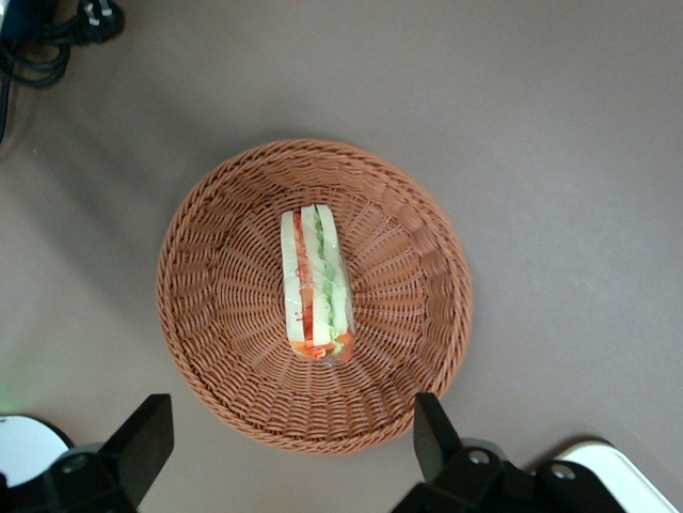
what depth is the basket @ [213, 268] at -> Somewhere near 428 millimeters.
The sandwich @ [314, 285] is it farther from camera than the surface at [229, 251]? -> no
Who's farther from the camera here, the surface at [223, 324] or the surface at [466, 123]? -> My answer is the surface at [223, 324].
